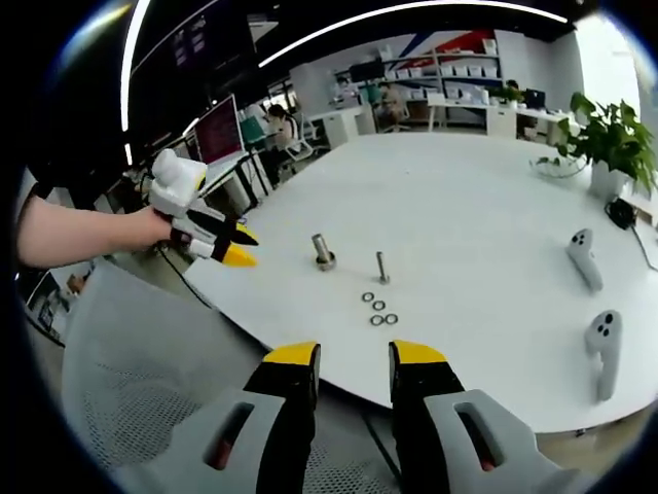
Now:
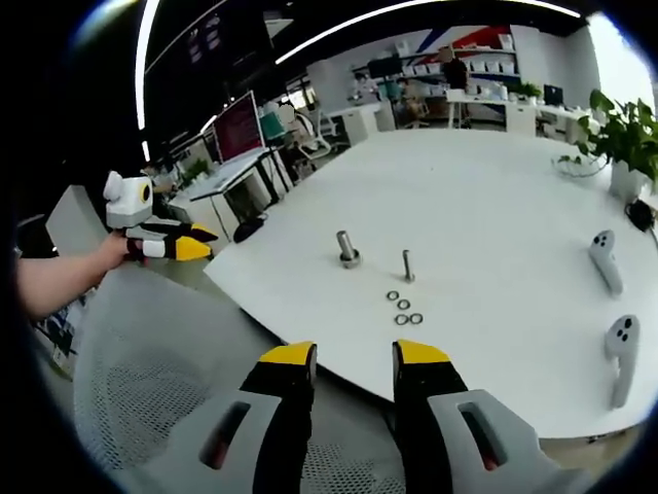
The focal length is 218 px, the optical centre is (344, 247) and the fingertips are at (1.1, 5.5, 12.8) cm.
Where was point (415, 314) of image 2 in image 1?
[390, 315]
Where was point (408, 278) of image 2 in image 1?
[383, 279]
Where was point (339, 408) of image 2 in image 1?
[322, 410]
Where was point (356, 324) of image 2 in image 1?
[333, 326]
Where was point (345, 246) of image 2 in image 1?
[321, 249]
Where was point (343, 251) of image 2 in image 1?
[319, 254]
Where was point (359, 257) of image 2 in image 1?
[335, 260]
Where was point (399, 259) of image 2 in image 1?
[373, 261]
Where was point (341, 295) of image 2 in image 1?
[318, 298]
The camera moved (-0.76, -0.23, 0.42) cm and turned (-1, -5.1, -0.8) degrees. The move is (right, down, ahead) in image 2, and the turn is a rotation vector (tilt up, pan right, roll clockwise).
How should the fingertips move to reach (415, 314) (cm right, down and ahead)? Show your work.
In image 1: (390, 315)
Lens distortion: small
With the camera's turn undone = (390, 315) rotated by (1, 5.1, 0.8) degrees = (409, 313)
Parallax in x = 409 − 415 = -6 px, too small to triangulate
Depth ≈ 27.5 cm
Right of the camera ≈ 9.5 cm
Down from the camera ≈ 9.1 cm
From the fingertips = (right, down, depth) − fingertips = (9.5, 9.1, 27.5) − (1.1, 5.5, 12.8) = (8.4, 3.6, 14.7) cm
Would the fingertips close on that exact spot? no
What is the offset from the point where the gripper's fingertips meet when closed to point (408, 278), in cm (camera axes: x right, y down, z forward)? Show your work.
In image 1: (383, 279)
Lens distortion: small
With the camera's turn undone = (383, 279) rotated by (1, 5.1, 0.8) degrees = (403, 276)
Parallax in x = 403 − 408 = -5 px, too small to triangulate
Depth ≈ 31.9 cm
Right of the camera ≈ 9.7 cm
Down from the camera ≈ 4.7 cm
From the fingertips = (right, down, depth) − fingertips = (9.7, 4.7, 31.9) − (1.1, 5.5, 12.8) = (8.6, -0.8, 19.1) cm
Would the fingertips close on that exact spot? no
